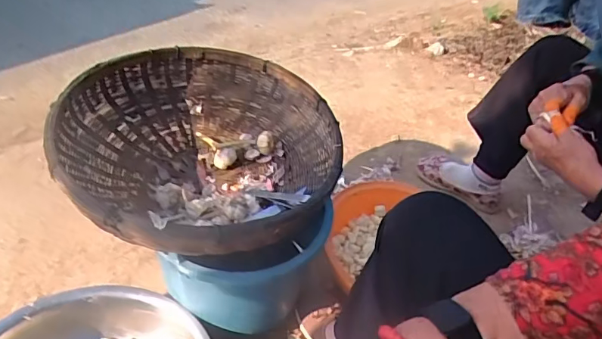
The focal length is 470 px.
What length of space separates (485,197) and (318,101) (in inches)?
21.20

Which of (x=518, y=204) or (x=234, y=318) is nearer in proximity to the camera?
(x=234, y=318)

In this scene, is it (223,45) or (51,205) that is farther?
(223,45)

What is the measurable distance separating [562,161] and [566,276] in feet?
1.308

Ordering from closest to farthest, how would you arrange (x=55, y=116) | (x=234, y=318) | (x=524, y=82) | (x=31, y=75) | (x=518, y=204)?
(x=55, y=116)
(x=234, y=318)
(x=524, y=82)
(x=518, y=204)
(x=31, y=75)

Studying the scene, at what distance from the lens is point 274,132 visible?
834mm

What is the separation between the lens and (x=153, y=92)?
2.667ft

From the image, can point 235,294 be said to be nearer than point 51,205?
Yes

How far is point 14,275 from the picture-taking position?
90.1 centimetres

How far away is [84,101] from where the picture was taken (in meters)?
0.720

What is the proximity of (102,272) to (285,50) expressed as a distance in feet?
3.525

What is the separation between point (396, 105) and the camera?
135.3 cm

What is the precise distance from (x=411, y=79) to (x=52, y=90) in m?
1.064

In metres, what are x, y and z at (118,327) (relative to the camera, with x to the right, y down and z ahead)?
(-0.313, 0.270, 0.803)

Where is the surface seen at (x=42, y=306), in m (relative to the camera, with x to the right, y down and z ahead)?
(-0.396, 0.209, 0.719)

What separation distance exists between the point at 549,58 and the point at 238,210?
26.15 inches

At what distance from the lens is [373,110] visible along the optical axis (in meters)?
1.355

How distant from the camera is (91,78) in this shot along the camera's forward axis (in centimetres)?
72.4

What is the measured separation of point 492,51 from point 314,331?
120.3 centimetres

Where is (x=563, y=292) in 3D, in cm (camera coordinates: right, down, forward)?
(16.9, 7.9, 30.2)

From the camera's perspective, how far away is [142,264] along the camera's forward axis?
3.049ft

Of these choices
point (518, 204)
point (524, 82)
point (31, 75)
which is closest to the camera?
point (524, 82)

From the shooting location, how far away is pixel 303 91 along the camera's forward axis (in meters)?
0.800
